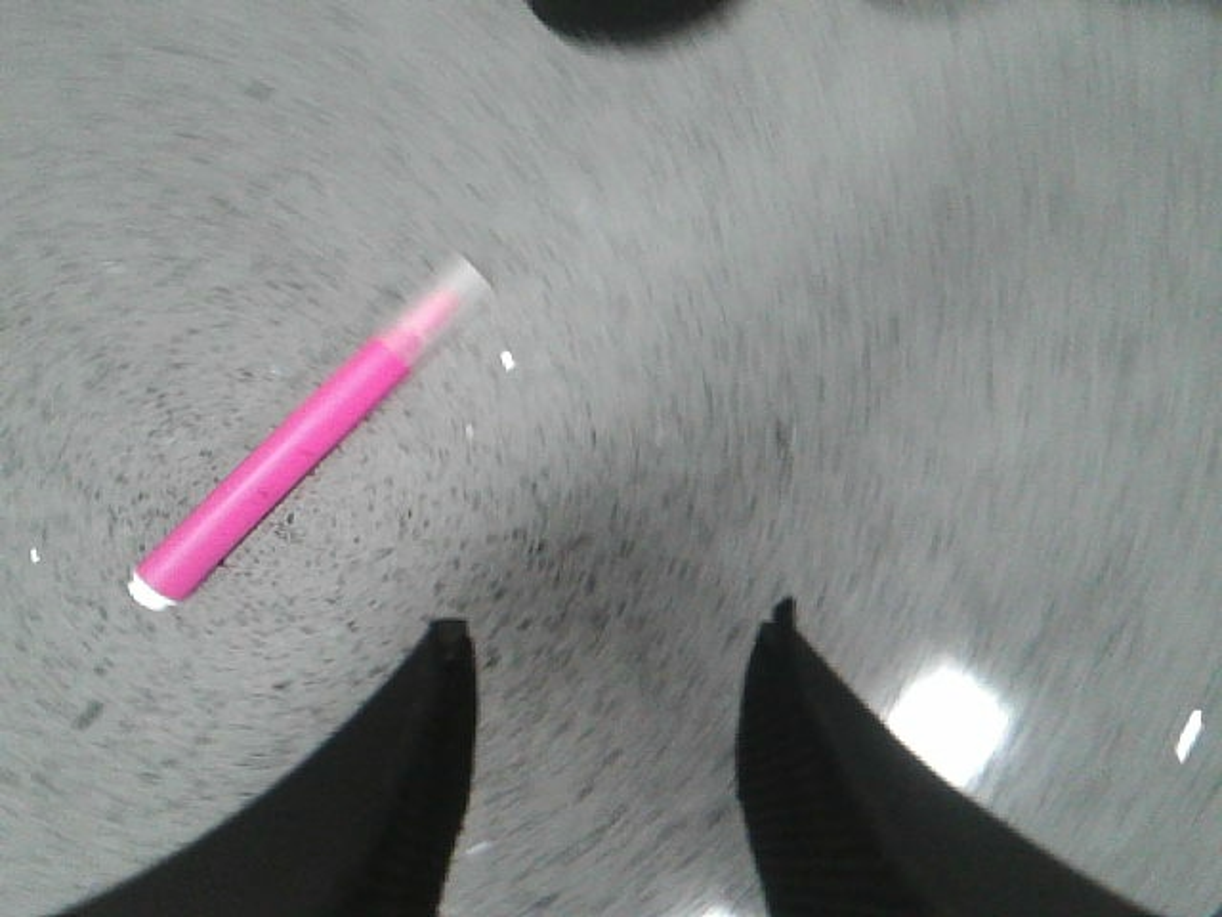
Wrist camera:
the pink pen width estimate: 1.3 cm
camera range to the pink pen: 25.6 cm
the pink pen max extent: 13.4 cm
